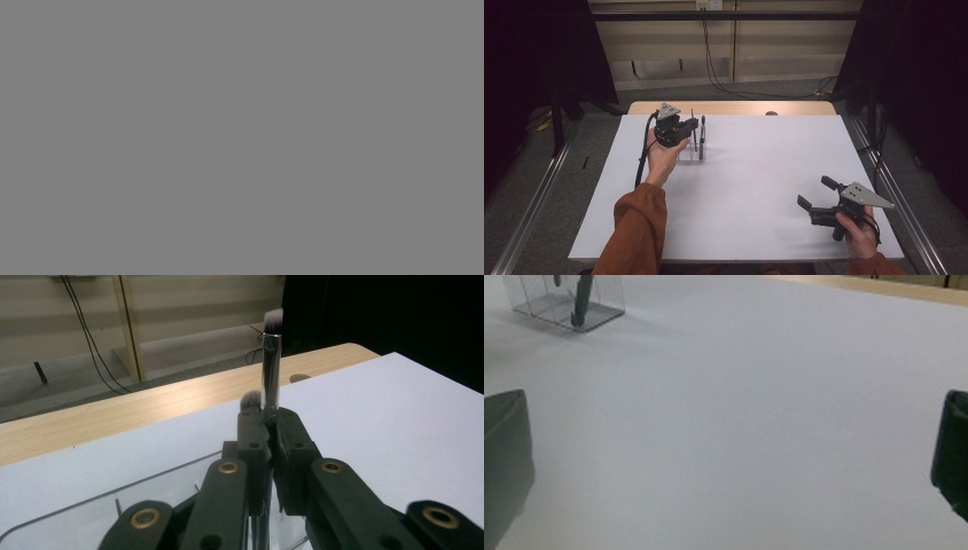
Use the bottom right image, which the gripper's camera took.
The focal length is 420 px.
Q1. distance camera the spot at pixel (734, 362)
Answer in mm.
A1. About 323 mm

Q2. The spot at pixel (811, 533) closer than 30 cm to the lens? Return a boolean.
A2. True

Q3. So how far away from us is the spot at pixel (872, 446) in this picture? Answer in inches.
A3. About 9.5 in

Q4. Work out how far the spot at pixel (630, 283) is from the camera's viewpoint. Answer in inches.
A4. About 19.2 in

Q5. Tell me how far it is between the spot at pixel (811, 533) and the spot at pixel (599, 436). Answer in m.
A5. About 0.137 m

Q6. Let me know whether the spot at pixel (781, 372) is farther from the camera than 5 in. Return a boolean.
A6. True

